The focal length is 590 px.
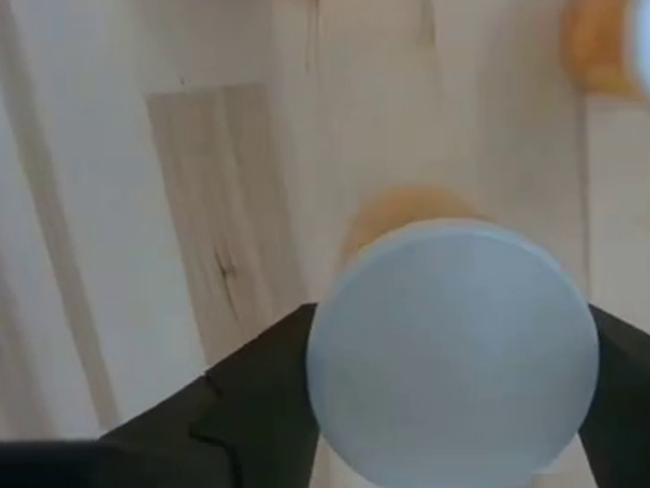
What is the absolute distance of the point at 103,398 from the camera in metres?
0.219

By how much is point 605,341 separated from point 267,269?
0.129m

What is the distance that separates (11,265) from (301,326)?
150 millimetres

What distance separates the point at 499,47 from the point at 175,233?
117mm

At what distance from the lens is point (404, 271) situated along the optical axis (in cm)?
8.3

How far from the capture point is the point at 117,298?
0.206 m

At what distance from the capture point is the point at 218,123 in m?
0.184

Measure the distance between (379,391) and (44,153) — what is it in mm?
152

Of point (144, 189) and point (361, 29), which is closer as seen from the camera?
point (361, 29)

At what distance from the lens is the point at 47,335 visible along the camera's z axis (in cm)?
21.3

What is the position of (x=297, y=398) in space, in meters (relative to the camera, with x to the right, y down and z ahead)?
(-0.004, 0.021, 0.082)

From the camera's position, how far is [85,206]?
7.76 inches

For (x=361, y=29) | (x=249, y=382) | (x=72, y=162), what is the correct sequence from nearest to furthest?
(x=249, y=382)
(x=361, y=29)
(x=72, y=162)

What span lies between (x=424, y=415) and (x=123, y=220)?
14.0cm

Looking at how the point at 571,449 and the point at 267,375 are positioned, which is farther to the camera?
the point at 571,449

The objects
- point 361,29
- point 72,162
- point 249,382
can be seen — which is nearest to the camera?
point 249,382

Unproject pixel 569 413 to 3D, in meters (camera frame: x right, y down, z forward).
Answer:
(0.037, 0.025, 0.085)

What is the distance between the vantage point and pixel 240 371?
78mm

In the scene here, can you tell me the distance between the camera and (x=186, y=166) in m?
0.189

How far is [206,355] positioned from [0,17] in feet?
0.402

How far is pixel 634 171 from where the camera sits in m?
0.173

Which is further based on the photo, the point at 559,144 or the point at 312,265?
the point at 312,265

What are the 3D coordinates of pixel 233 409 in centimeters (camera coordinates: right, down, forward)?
(-1.0, 1.8, 6.7)
